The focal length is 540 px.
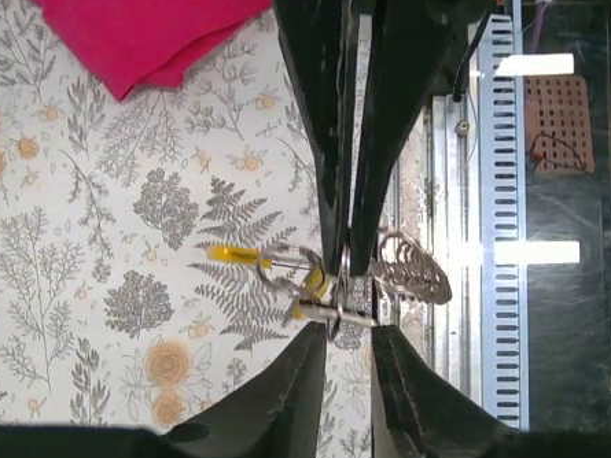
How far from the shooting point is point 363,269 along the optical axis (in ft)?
0.482

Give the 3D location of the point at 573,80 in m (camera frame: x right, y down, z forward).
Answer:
(0.238, -0.133, 0.463)

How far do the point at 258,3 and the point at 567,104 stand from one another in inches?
11.42

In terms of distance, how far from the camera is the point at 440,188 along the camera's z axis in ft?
1.527

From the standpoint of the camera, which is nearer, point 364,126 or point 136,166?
point 364,126

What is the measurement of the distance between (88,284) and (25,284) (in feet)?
0.194

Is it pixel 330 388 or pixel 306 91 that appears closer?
pixel 306 91

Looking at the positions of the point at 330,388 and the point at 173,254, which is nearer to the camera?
the point at 330,388

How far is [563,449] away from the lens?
30 millimetres

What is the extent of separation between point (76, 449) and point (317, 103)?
0.097 metres

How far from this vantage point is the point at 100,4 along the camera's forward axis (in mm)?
503

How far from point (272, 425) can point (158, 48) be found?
469mm

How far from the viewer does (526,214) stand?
0.452 meters

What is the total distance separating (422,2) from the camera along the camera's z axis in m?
0.102

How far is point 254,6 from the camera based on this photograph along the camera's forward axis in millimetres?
496

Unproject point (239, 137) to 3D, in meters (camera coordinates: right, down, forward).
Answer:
(-0.058, -0.081, 0.495)

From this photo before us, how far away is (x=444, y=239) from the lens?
1.505 ft
